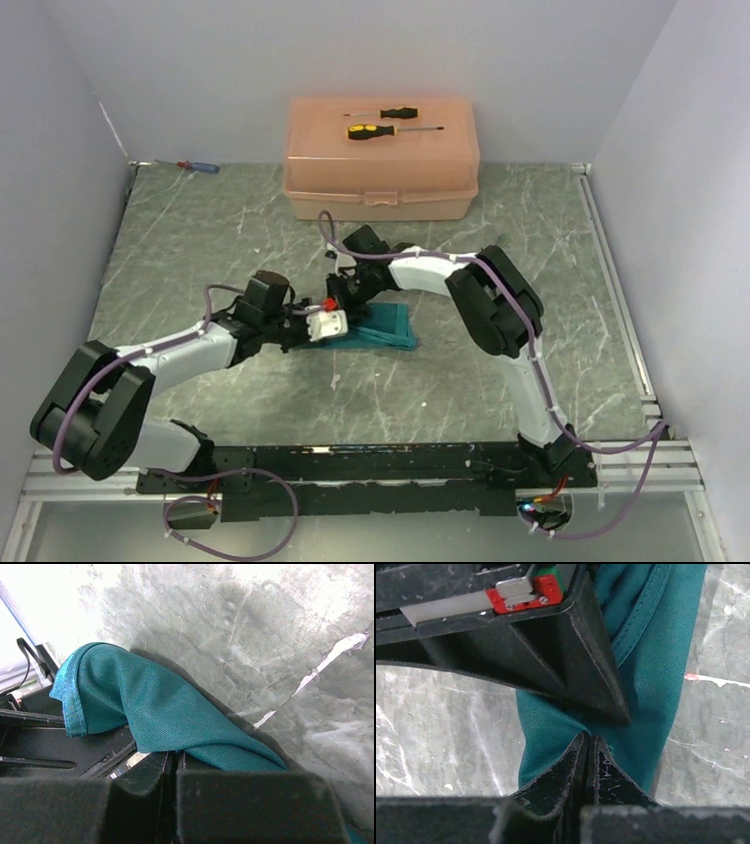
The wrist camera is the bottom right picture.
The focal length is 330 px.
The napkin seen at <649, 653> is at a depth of 13.3 cm.
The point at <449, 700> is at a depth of 22.3 cm.
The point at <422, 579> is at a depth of 8.8 cm.
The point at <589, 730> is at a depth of 15.3 cm.
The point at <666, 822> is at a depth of 3.2 cm.
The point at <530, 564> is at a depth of 8.4 cm.
